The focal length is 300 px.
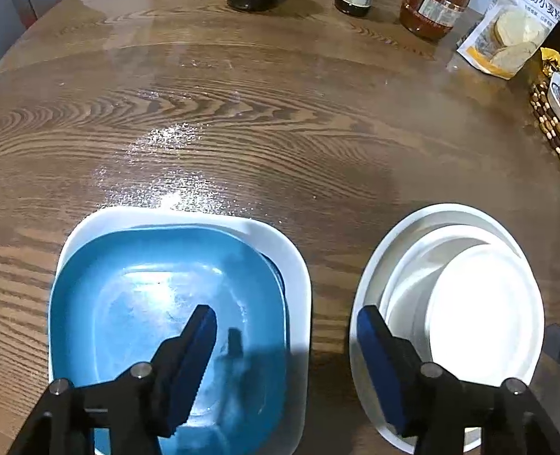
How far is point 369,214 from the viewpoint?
0.207 m

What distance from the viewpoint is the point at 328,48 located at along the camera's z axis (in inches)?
10.36

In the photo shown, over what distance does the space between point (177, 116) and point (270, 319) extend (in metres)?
0.166

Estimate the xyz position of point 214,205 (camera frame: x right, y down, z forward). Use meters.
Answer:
(-0.043, -0.015, 0.194)

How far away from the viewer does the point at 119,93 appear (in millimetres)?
216

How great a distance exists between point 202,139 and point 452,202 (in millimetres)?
206

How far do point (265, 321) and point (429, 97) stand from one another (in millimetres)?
268

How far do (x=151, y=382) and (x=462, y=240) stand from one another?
0.157 metres

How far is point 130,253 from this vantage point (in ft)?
0.505

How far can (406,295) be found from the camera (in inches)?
5.34

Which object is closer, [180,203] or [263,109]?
[180,203]

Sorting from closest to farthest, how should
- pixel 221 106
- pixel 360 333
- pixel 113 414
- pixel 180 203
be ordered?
pixel 113 414, pixel 360 333, pixel 180 203, pixel 221 106

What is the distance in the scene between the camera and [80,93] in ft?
0.697

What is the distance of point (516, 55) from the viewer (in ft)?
0.838

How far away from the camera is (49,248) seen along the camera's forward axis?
0.553ft

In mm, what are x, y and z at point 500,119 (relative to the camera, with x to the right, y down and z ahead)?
(269, -136, 278)

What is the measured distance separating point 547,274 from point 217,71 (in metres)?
0.381

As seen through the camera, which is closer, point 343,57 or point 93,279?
point 93,279

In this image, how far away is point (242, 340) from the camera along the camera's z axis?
0.156 metres

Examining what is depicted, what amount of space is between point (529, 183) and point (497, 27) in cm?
20.1

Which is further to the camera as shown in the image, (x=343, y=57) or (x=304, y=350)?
(x=343, y=57)

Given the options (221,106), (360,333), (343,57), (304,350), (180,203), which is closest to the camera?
(360,333)

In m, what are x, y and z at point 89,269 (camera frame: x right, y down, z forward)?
(-0.108, 0.023, 0.144)
